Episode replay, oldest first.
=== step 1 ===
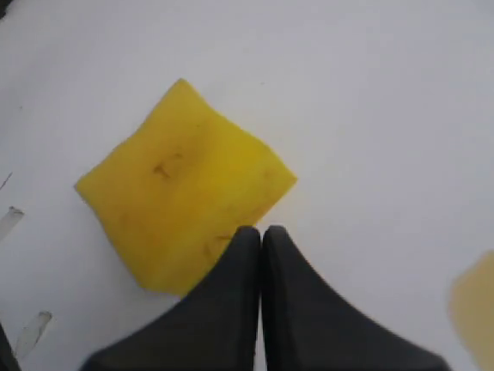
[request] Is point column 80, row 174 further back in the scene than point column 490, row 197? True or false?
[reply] True
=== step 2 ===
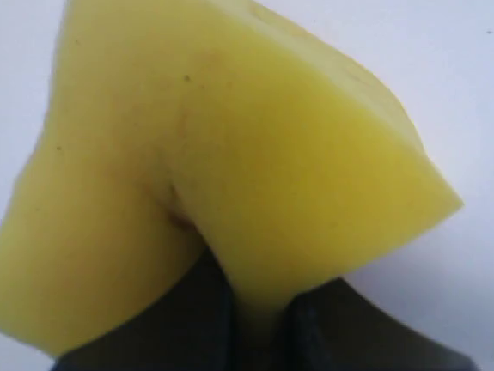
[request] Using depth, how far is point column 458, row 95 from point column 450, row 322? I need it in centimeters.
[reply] 6.9 centimetres
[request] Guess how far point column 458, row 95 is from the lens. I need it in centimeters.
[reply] 11.8 centimetres
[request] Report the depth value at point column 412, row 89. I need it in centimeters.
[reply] 12.4 centimetres
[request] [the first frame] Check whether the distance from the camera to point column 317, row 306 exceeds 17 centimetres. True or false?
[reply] False
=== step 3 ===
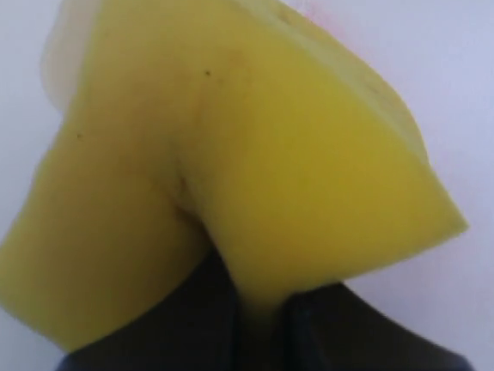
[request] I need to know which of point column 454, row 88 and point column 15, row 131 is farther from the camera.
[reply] Point column 15, row 131
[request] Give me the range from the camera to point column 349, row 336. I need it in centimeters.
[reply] 7.0 centimetres
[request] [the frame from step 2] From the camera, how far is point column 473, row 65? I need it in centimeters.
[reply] 11.5 centimetres
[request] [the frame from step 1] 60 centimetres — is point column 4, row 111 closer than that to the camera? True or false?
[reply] True
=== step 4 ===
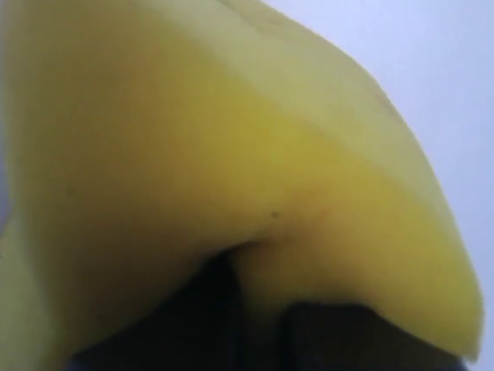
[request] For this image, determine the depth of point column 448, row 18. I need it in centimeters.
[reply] 12.6 centimetres
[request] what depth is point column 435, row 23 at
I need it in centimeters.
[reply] 12.7 centimetres
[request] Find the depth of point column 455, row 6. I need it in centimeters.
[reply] 12.5 centimetres
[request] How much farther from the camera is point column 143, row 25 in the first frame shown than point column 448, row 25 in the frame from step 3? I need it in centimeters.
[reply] 29.4 centimetres
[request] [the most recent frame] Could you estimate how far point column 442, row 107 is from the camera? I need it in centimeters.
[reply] 13.9 centimetres
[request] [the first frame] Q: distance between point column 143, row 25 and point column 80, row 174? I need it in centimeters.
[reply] 17.2 centimetres
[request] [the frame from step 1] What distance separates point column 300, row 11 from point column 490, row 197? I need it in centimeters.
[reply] 22.4 centimetres
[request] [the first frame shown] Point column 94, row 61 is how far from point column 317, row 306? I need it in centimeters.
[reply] 44.7 centimetres
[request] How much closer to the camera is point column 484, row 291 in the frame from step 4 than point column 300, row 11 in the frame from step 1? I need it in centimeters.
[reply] 19.9 centimetres
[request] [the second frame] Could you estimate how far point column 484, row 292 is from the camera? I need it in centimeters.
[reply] 12.6 centimetres
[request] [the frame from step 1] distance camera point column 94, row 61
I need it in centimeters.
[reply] 45.9 centimetres
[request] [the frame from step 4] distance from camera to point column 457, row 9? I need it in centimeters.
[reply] 12.5 centimetres
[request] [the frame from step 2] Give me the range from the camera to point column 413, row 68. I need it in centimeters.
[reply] 12.3 centimetres
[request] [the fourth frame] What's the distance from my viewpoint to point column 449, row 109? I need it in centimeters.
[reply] 14.0 centimetres
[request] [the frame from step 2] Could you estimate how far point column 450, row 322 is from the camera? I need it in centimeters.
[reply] 13.2 centimetres
